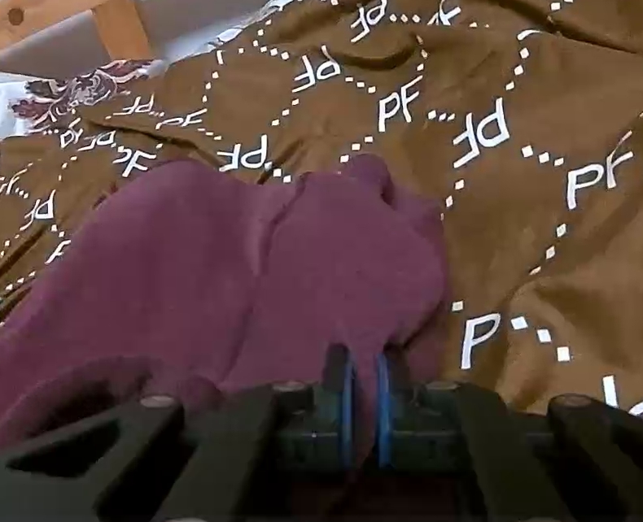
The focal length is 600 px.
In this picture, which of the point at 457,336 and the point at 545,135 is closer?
the point at 457,336

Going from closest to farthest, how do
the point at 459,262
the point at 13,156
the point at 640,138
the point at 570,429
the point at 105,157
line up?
1. the point at 570,429
2. the point at 640,138
3. the point at 459,262
4. the point at 105,157
5. the point at 13,156

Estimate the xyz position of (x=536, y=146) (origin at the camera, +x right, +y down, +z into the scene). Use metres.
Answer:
(0.096, -0.050, 0.254)

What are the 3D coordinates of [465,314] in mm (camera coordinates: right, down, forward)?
(54, 20, 221)

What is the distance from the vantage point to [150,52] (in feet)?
1.921

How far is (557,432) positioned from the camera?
0.080m

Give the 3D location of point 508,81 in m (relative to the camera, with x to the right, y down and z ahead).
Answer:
(0.092, -0.088, 0.277)

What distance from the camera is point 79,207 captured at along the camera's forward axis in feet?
1.346

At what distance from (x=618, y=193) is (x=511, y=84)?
0.329 ft

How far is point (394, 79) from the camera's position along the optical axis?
35.1 centimetres

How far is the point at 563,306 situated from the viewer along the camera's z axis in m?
0.185

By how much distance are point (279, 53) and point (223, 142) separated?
77 millimetres

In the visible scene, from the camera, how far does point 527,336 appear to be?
0.613 ft

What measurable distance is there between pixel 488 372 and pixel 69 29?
585mm

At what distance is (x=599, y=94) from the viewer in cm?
23.8

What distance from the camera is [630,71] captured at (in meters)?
0.229

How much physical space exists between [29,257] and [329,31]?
0.888 ft

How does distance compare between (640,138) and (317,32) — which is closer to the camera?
(640,138)

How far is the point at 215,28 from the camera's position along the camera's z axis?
1.940 ft

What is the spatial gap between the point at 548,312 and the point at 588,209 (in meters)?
0.049

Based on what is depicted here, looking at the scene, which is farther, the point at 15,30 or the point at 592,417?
the point at 15,30

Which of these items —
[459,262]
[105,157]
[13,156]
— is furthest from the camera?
[13,156]

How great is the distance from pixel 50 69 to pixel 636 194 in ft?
2.032
